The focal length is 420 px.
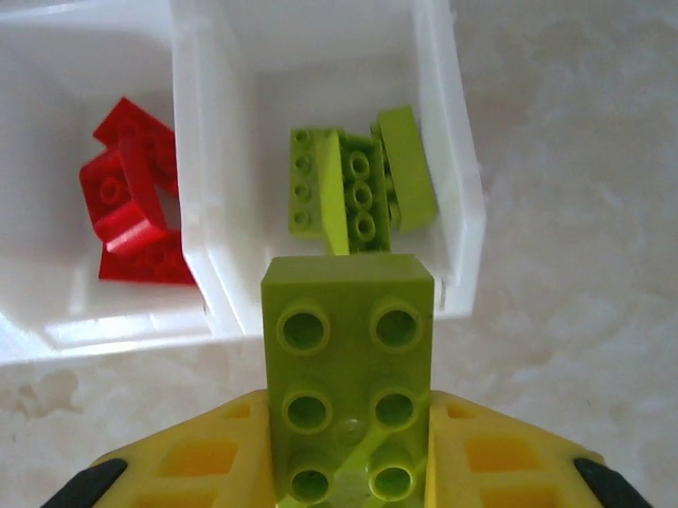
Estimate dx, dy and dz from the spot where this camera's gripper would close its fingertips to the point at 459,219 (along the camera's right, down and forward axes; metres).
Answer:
(0.051, -0.052, 0.088)

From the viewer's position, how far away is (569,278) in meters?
0.243

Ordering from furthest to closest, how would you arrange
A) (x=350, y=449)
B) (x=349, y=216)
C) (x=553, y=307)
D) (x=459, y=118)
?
(x=553, y=307)
(x=349, y=216)
(x=459, y=118)
(x=350, y=449)

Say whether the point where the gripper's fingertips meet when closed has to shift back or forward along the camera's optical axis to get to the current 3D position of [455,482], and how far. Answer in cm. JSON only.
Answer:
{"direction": "back", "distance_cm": 3.5}

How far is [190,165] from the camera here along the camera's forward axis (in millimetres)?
186

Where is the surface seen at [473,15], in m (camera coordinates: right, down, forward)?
(0.088, -0.160, 0.271)

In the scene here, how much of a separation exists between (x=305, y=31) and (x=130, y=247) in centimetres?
15.6

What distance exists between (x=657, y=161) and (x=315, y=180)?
0.675 feet

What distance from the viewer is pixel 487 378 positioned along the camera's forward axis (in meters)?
0.238

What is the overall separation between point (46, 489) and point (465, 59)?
1.224 ft

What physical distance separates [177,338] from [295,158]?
119 mm

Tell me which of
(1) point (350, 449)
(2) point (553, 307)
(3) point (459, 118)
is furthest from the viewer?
(2) point (553, 307)

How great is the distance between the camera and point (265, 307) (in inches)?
3.02

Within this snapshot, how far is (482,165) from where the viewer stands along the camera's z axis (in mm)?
256

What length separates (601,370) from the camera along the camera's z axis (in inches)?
9.21

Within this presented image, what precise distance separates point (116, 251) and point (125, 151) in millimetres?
55

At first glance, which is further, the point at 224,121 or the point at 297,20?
the point at 297,20

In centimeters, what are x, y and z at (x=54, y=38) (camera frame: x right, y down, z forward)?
(-15.3, -11.8, 22.1)

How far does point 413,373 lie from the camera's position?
79mm

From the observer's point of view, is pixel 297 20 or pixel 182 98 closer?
pixel 182 98

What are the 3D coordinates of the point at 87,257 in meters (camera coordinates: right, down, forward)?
(-0.159, -0.001, 0.262)

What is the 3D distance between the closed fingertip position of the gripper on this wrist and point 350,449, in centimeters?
1.1

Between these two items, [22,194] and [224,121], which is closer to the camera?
[224,121]

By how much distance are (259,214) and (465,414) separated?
186 millimetres

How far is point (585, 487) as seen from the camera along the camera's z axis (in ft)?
0.185

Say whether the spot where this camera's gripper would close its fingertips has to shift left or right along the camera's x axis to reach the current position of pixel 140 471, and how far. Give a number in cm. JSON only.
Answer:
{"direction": "left", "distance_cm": 3.0}

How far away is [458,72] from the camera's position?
185 mm
